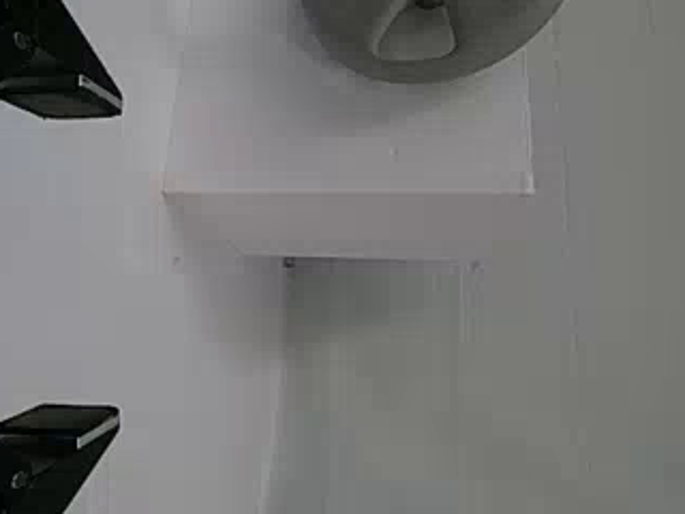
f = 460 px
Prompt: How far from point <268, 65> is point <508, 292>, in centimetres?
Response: approx. 70.3 cm

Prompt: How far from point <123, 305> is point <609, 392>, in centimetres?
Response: approx. 91.6 cm

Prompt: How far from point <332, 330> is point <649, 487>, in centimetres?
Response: approx. 68.1 cm

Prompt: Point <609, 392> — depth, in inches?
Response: approx. 36.5 in

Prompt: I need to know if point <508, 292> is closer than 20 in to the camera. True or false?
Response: false

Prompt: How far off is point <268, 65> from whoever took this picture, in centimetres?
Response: approx. 54.0 cm

